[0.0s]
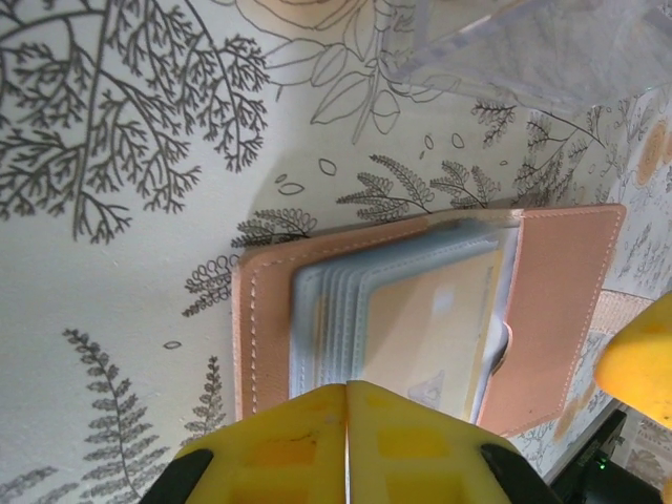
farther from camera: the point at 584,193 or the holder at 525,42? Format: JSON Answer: {"estimate": "point at 584,193"}
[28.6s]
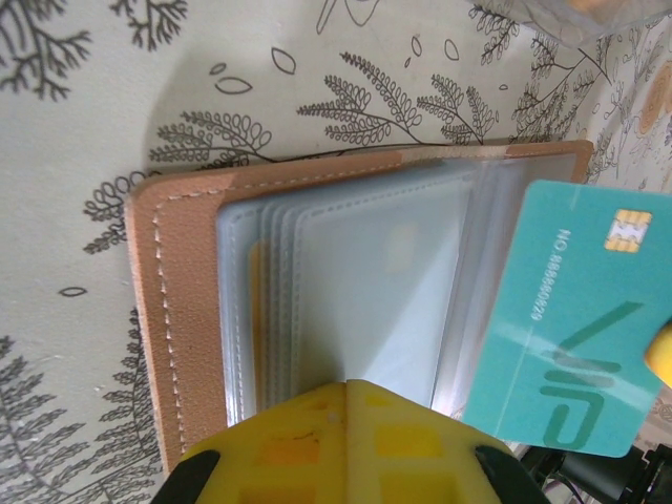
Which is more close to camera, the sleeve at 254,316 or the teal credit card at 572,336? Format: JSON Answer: {"estimate": "sleeve"}
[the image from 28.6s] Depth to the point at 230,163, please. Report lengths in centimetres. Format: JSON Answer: {"estimate_cm": 6.9}
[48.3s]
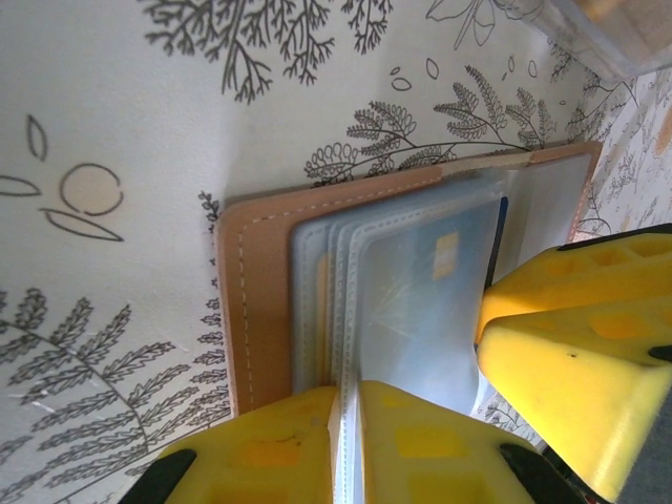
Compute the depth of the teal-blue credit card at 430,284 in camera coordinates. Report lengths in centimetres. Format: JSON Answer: {"estimate_cm": 9.9}
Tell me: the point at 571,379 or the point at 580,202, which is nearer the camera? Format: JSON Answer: {"estimate": "point at 571,379"}
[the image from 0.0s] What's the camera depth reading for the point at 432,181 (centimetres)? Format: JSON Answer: {"estimate_cm": 11.7}
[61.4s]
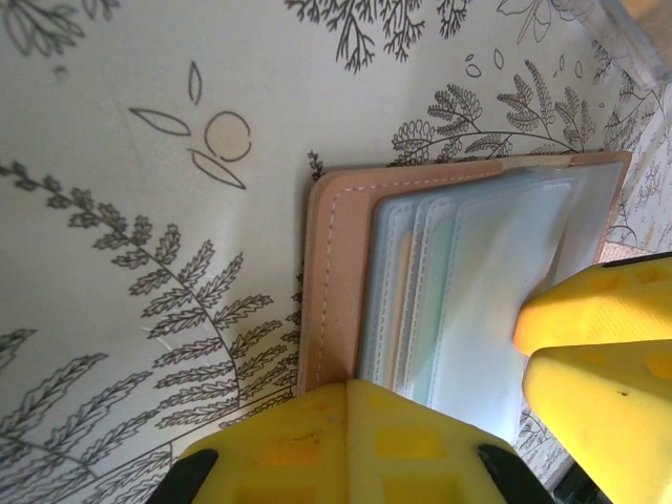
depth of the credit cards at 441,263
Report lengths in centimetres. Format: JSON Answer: {"estimate_cm": 9.8}
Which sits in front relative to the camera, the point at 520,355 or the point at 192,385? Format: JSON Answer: {"estimate": "point at 192,385"}
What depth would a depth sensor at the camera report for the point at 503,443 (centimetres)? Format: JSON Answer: {"estimate_cm": 6.4}
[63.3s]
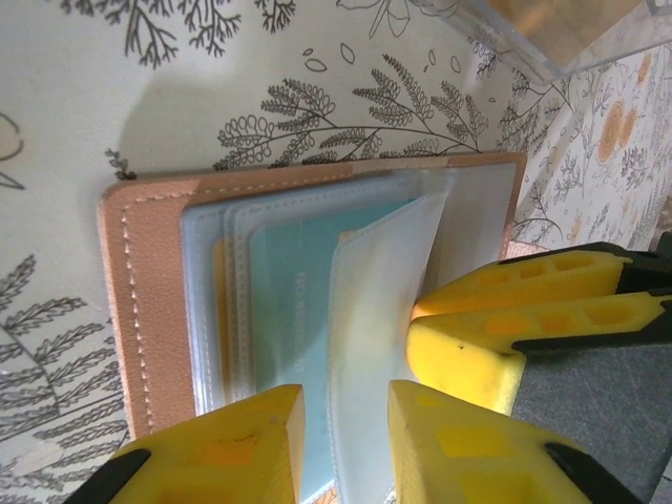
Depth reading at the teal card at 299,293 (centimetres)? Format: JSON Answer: {"estimate_cm": 9.9}
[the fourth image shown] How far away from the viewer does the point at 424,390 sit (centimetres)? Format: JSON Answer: {"estimate_cm": 11.3}
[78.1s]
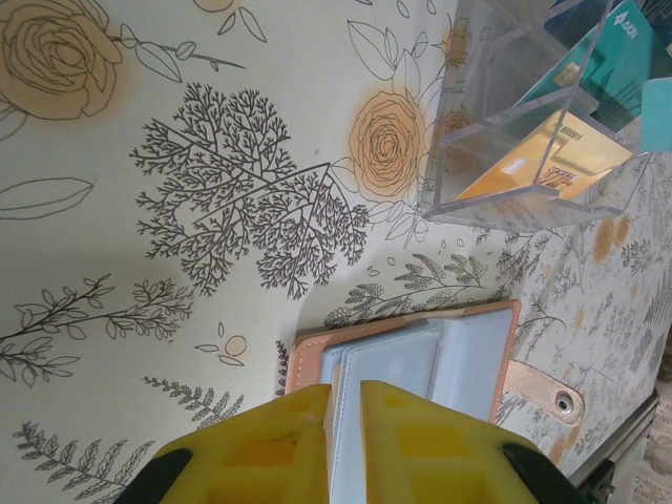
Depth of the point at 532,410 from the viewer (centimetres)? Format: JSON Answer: {"estimate_cm": 31.2}
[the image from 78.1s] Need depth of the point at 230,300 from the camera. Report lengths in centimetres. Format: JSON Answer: {"estimate_cm": 12.8}
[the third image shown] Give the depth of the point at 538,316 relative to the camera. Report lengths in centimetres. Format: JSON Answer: {"estimate_cm": 9.9}
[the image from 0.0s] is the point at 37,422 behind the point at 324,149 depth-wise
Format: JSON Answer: {"estimate": false}
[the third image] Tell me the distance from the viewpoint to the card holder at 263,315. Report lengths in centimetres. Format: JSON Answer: {"estimate_cm": 7.7}
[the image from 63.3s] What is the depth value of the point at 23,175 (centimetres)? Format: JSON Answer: {"estimate_cm": 6.2}
